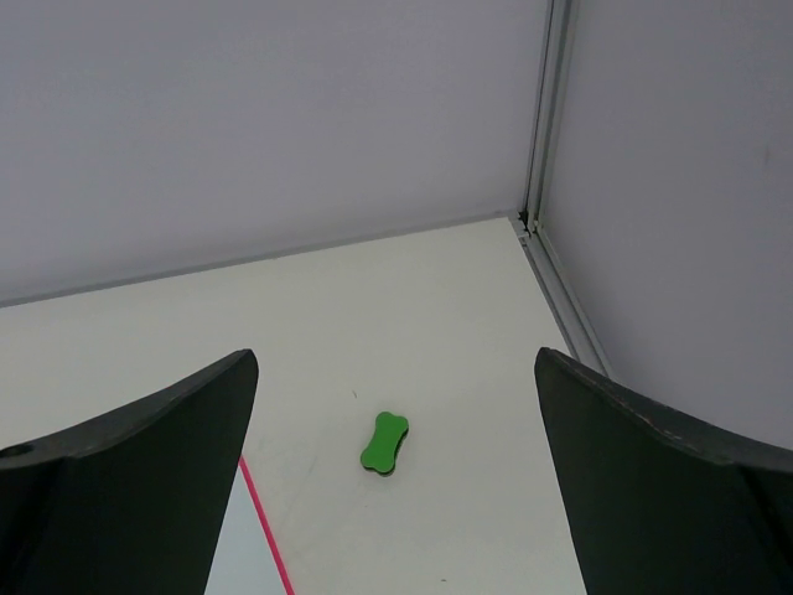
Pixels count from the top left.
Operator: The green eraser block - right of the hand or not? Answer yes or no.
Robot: no
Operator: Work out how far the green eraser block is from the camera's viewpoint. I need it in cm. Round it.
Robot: The green eraser block sits 56 cm from the camera.
